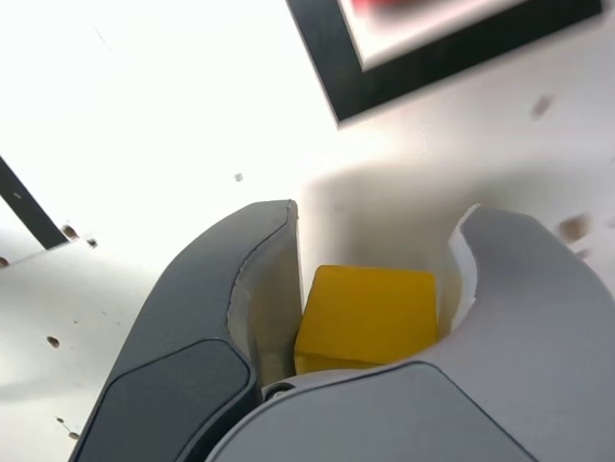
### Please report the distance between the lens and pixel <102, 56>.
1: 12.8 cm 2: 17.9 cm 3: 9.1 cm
2

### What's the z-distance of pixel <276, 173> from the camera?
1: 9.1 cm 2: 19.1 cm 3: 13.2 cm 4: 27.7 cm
2

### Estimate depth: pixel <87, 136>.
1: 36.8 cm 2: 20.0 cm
2

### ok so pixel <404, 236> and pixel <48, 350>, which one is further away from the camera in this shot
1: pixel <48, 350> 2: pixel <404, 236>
1

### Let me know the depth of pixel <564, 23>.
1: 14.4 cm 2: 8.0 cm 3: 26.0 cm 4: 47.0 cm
1

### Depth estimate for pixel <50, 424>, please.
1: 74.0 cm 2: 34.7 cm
2

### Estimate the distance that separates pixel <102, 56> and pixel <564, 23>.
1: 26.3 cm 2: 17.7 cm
2

